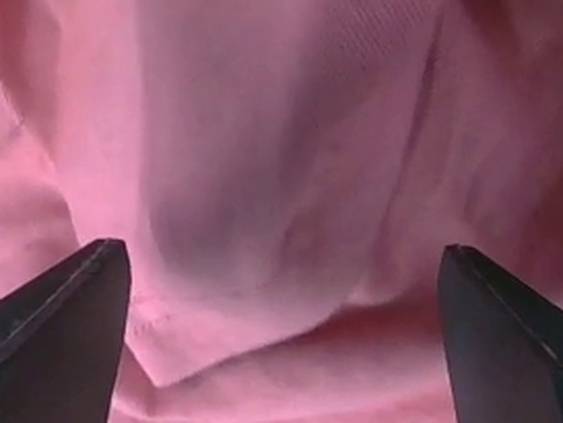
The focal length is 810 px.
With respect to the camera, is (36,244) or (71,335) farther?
(36,244)

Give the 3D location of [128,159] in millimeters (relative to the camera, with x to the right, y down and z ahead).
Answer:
(-31, -11, 164)

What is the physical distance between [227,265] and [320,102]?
1.62 inches

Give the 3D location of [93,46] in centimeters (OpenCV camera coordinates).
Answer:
(-3.7, -3.3, 15.9)

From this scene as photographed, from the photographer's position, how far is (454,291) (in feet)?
0.46

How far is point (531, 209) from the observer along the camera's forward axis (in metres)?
0.15

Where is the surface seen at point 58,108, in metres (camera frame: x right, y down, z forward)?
(-0.047, -0.022, 0.172)

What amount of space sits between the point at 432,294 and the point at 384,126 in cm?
5.3

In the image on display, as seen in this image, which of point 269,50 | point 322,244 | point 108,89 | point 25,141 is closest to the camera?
point 269,50

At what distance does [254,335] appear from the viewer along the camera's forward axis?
164mm

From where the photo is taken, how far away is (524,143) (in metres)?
0.14

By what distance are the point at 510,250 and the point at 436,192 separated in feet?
0.06

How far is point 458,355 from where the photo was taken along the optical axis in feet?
0.45

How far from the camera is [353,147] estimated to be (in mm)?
120

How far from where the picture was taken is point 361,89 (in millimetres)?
108

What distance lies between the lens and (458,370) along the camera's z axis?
0.14 metres

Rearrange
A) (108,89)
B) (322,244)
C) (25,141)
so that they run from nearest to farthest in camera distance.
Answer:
(322,244), (108,89), (25,141)

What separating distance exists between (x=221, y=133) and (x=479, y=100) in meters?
0.05

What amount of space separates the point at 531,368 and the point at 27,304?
2.59 inches

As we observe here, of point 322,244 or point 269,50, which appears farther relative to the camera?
point 322,244

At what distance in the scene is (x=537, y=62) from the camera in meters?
0.14

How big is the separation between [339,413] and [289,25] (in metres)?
0.11

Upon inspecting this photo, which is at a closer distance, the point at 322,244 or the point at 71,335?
the point at 71,335
